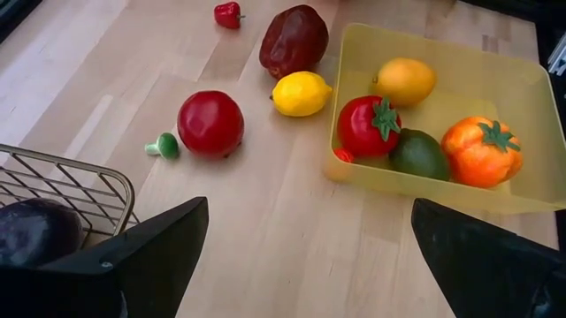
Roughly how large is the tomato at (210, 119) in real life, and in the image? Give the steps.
Physical span ≈ 6.7 cm
Edges: (210, 91), (210, 157)
Span in pixels = 157 − 91 = 66 px
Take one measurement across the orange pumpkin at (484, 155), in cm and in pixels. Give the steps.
Physical span ≈ 7.7 cm
Edges: (470, 117), (495, 184)
Span in pixels = √((495 − 470)² + (184 − 117)²) = 72 px
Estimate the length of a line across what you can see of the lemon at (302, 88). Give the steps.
Physical span ≈ 5.0 cm
Edges: (302, 71), (302, 116)
Span in pixels = 116 − 71 = 45 px
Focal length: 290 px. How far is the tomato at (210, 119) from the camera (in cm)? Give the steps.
Depth = focal length × physical span ÷ span in pixels = 290 × 6.7 ÷ 66 = 29.4 cm
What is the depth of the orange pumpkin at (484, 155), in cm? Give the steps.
Depth = focal length × physical span ÷ span in pixels = 290 × 7.7 ÷ 72 = 31.0 cm
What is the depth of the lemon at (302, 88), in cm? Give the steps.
Depth = focal length × physical span ÷ span in pixels = 290 × 5.0 ÷ 45 = 32.2 cm
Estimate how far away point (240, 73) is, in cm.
37.4
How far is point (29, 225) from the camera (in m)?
0.211
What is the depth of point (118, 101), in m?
0.340
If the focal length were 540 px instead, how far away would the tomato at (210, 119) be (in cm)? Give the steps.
Depth = focal length × physical span ÷ span in pixels = 540 × 6.7 ÷ 66 = 54.8 cm
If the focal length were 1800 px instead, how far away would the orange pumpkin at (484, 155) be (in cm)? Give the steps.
Depth = focal length × physical span ÷ span in pixels = 1800 × 7.7 ÷ 72 = 192.5 cm
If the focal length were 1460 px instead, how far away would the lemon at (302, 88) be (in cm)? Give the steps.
Depth = focal length × physical span ÷ span in pixels = 1460 × 5.0 ÷ 45 = 162.2 cm
